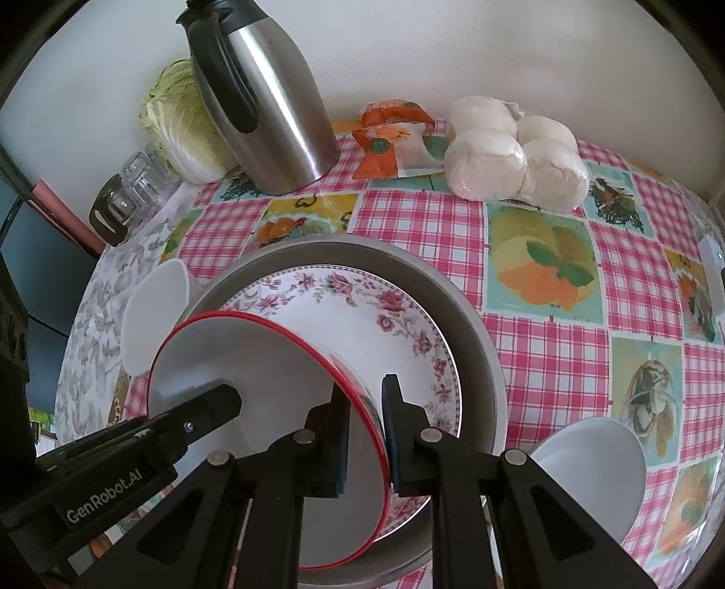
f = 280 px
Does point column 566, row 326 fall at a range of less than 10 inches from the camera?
Yep.

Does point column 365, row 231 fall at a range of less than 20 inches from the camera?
Yep.

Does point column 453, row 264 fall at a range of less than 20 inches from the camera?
Yep.

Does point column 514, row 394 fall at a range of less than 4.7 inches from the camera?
Nope.

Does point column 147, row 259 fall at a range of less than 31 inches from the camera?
Yep.

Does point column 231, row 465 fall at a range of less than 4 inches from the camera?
Yep.

